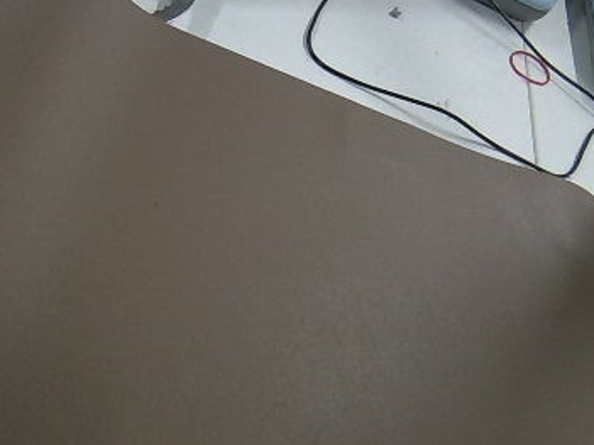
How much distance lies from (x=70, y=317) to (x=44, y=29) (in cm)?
15.4

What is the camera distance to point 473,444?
326mm

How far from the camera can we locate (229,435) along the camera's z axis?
11.17 inches

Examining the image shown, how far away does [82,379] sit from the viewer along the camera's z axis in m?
0.273

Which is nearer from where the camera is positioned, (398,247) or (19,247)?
(19,247)

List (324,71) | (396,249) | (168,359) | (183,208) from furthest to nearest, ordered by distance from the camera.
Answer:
(324,71) → (396,249) → (183,208) → (168,359)

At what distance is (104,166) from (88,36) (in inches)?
3.18

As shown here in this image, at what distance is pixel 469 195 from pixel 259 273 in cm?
14.1

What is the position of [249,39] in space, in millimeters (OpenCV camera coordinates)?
(-36, -138, 597)

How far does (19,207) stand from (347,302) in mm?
143

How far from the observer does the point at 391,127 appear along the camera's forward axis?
0.427 metres

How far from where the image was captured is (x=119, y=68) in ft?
1.214

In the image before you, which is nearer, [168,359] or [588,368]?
[168,359]

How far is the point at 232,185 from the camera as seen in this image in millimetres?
356

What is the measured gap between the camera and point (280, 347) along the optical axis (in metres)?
0.315

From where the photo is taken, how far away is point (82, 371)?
0.900 feet

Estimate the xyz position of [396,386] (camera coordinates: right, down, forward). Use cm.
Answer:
(4.1, 6.8, 32.8)

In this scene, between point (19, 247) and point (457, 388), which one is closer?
point (19, 247)

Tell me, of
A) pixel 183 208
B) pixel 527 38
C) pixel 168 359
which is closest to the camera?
pixel 168 359

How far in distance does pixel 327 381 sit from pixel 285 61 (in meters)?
0.338

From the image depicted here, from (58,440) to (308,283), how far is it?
128mm

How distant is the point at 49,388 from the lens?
266mm

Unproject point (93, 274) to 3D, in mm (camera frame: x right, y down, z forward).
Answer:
(-78, 20, 299)
